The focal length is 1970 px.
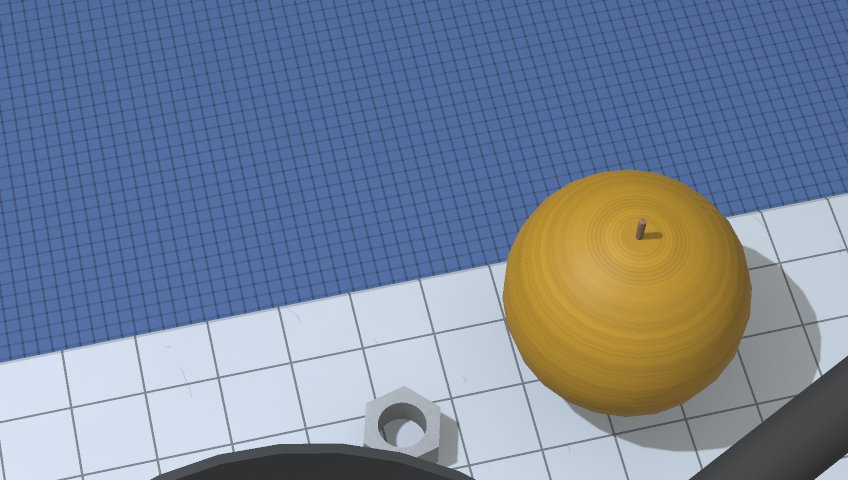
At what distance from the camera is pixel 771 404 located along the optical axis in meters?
0.69

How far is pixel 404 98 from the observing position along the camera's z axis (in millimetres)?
1665

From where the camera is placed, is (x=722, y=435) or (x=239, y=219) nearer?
(x=722, y=435)

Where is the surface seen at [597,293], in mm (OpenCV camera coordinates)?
(56, 17, 633)

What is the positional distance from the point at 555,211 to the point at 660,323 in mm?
53

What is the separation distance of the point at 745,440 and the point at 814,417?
20 millimetres

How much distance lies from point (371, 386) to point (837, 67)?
3.546ft

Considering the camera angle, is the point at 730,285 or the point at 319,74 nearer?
the point at 730,285

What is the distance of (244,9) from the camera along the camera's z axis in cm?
170.8

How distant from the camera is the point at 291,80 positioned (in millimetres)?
1672

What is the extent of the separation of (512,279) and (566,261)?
26 mm

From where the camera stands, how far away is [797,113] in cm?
166.5

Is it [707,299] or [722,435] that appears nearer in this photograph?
[707,299]

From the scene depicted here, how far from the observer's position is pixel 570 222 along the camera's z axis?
64.6cm

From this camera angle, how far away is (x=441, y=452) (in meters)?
0.68

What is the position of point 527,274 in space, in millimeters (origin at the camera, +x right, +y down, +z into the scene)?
(34, 11, 649)

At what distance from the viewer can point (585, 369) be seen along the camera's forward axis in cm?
64.1
